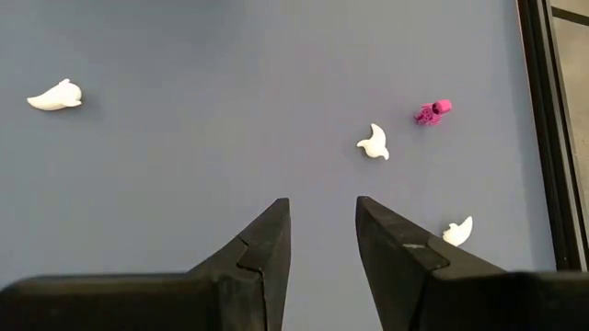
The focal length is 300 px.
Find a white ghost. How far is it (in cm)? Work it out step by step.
Pixel: (62, 97)
Endpoints: (38, 109), (79, 88)
Size in pixels = √((79 − 38)² + (109 − 88)²) = 46 px
True size ≈ 2.9 cm
Distance from the camera = focal length × true size ÷ size in pixels = 300 × 2.9 ÷ 46 = 18.9 cm
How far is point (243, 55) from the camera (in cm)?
24.5
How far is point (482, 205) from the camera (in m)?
0.27
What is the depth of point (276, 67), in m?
0.25
